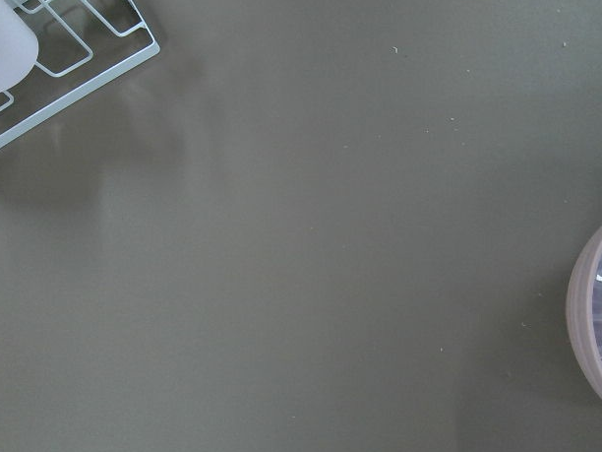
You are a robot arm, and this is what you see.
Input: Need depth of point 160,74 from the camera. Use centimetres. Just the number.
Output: 43.7
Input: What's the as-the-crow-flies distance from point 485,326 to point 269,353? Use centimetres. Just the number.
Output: 18.2
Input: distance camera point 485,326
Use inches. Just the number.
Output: 14.9
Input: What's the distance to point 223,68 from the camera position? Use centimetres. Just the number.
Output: 43.5
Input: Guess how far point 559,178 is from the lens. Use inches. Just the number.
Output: 15.6
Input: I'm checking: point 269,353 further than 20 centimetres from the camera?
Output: yes
